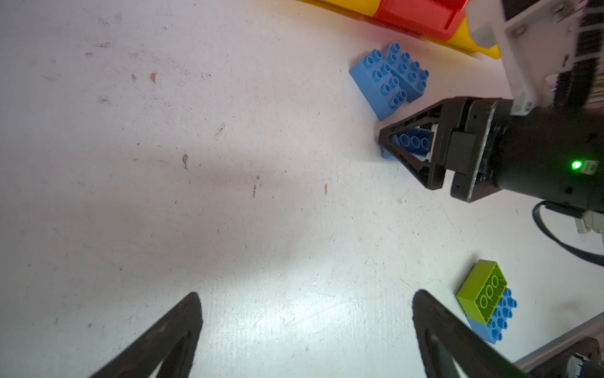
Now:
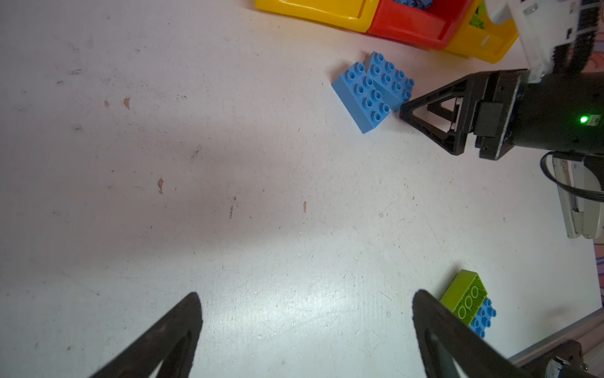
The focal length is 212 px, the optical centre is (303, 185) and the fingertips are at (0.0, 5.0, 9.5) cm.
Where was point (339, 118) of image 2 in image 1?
[357, 104]
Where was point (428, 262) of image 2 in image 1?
[446, 251]
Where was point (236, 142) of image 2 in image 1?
[259, 122]
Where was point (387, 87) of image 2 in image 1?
[403, 76]
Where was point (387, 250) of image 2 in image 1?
[406, 237]
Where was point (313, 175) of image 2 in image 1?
[333, 159]
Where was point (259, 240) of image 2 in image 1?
[281, 221]
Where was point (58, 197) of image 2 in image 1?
[83, 167]
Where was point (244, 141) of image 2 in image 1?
[266, 122]
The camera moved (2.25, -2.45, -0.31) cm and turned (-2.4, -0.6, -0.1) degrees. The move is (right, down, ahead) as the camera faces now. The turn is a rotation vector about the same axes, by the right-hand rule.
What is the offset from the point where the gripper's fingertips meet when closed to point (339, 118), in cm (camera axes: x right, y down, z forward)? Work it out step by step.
Match in image 1: (357, 104)
Lens distortion: small
With the camera's turn undone = (357, 104) rotated by (2.4, 0.6, 0.1) degrees = (360, 94)
Disparity in y = 94 - 118 = -24 px
Pixels from centre = 94 - 185 = -91 px
Depth = (focal length · move down - pixels from centre · move ahead) / disparity = (212 · (-2.45) - (-91) · (-0.31)) / (-24) = (-519.4 - 28.21) / (-24) = -547.61 / (-24) = 22.8 cm
Right of the camera ≈ 3.9 cm
Down from the camera ≈ -6.7 cm
Offset = (right, down, depth) - fingertips = (3.9, -6.7, 22.8) - (0.0, 5.0, 9.5) = (3.9, -11.7, 13.3) cm
Would the fingertips close on that exact spot? no
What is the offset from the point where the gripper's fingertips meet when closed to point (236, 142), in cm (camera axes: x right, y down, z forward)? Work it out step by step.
Match in image 1: (259, 122)
Lens distortion: small
With the camera's turn undone = (259, 122) rotated by (2.4, 0.6, 0.1) degrees = (261, 112)
Disparity in y = 112 - 142 = -30 px
Pixels from centre = 112 - 185 = -73 px
Depth = (focal length · move down - pixels from centre · move ahead) / disparity = (212 · (-2.45) - (-73) · (-0.31)) / (-30) = (-519.4 - 22.63) / (-30) = -542.03 / (-30) = 18.1 cm
Right of the camera ≈ -5.7 cm
Down from the camera ≈ -3.4 cm
Offset = (right, down, depth) - fingertips = (-5.7, -3.4, 18.1) - (0.0, 5.0, 9.5) = (-5.7, -8.4, 8.6) cm
Would the fingertips close on that exact spot? no
